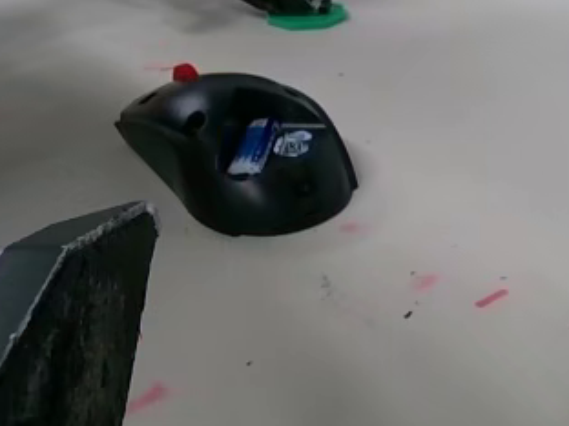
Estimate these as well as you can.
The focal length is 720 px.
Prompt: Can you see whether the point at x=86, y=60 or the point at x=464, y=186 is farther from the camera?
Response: The point at x=86, y=60

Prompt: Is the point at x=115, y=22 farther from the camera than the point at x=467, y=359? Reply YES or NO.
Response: YES

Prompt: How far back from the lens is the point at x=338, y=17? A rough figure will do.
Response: About 0.40 metres

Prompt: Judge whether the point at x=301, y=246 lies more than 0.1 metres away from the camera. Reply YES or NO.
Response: YES

